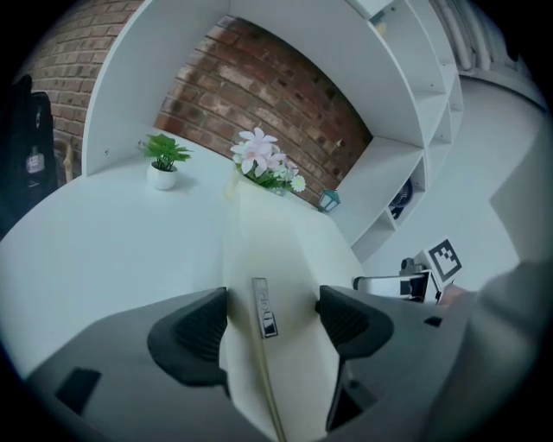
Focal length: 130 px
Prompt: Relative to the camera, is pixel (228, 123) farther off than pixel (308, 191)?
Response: No.

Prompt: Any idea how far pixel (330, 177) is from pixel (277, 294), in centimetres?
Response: 66.5 centimeters.

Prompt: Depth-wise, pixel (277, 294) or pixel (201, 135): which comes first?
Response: Pixel (277, 294).

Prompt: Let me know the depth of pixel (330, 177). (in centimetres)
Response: 62.0 centimeters.

